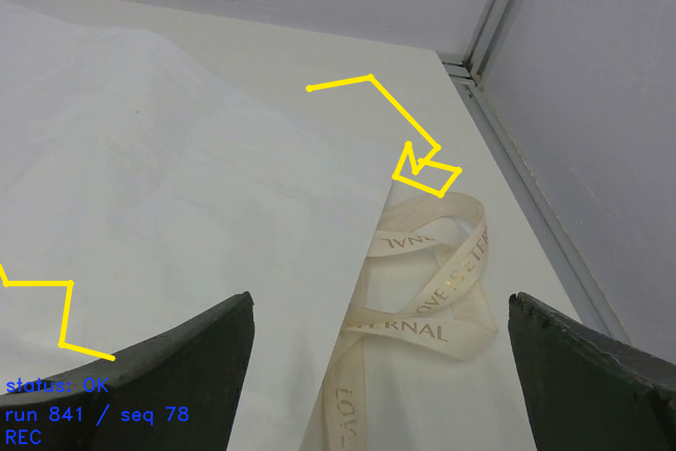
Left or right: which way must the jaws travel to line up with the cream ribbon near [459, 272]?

Right

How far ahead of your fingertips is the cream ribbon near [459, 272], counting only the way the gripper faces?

~9.4cm

